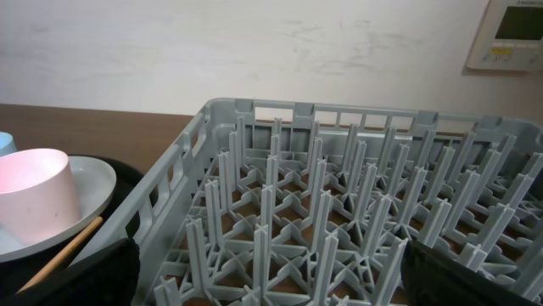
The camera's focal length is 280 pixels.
> What left/right and up/down correction puts the chopstick at (59, 258) dead ahead of the jaws in inches? Just the number. Count left and down as positive.
[8.2, 5.4]
> I need to center on the pink cup at (40, 212). Shift left or right?
left
> Does the plate at (93, 172) lie closer than 7 in to the tips of the claw?
nope
> The pink cup at (40, 212): still ahead of the fingertips after they advance 3.3 in in the direction they face?
yep
> What is the depth gap between the gripper fingertips and the chopstick at (59, 258), along the approach direction only in inches? Just the number.
5.1
